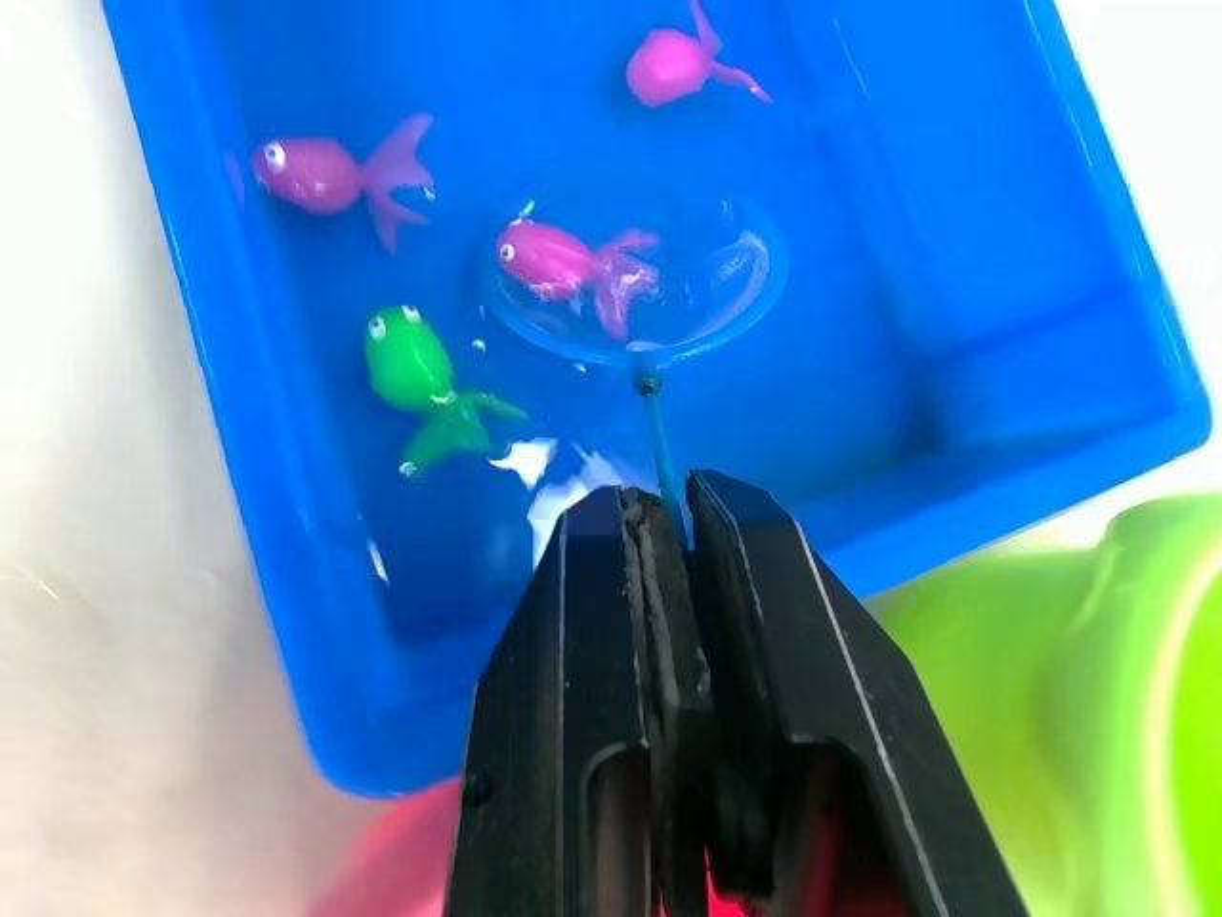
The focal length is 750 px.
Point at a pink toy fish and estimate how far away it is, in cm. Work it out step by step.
Position in the image: (564, 258)
Edges: (514, 221), (646, 294)
Size in pixels = √((646 − 514)² + (294 − 221)²) = 151 px
Actual size ≈ 3.7 cm
Depth = focal length × actual size ÷ size in pixels = 750 × 3.7 ÷ 151 = 18.4 cm
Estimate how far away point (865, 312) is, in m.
0.21
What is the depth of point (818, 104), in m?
0.22
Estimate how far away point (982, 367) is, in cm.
21.0
